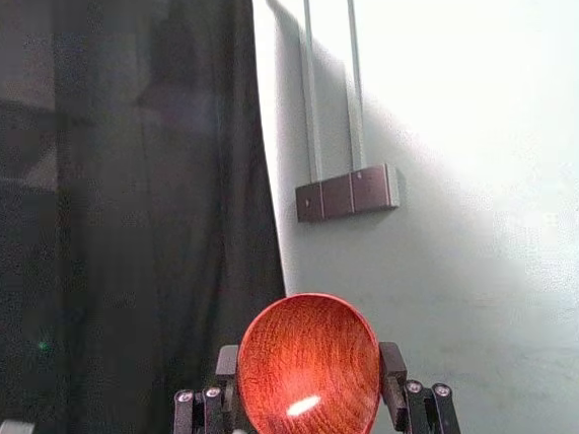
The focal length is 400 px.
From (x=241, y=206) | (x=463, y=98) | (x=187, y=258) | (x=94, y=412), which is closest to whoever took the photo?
(x=463, y=98)

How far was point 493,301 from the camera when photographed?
69.3 centimetres

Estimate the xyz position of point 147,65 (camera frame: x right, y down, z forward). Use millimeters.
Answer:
(-333, -356, 922)

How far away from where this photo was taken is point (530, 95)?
65.4cm

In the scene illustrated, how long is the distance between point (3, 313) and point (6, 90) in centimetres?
41.7

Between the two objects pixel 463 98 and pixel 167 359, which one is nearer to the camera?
pixel 463 98

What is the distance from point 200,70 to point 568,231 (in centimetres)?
85.9

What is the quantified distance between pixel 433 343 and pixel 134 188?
69.8 centimetres

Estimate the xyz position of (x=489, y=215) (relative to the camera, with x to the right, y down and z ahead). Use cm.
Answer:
(34.8, -0.3, 70.0)

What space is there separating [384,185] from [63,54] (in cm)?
71.6

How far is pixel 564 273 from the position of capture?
61.9 cm

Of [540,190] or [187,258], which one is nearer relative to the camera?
[540,190]

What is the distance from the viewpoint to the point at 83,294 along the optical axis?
2.589 ft

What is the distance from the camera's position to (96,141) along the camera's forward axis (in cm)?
83.3

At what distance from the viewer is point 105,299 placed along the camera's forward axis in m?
0.816

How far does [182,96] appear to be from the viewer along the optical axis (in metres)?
0.968

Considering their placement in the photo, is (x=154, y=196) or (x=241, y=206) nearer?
(x=154, y=196)

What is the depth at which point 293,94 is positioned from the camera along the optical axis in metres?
1.048

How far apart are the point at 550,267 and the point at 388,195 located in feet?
0.978

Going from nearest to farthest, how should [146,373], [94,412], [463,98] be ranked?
1. [463,98]
2. [94,412]
3. [146,373]

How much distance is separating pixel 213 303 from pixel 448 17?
2.592ft

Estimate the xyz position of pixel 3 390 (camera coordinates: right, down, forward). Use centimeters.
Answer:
(-50.7, 30.9, 69.5)

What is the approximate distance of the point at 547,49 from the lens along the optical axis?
63.8cm
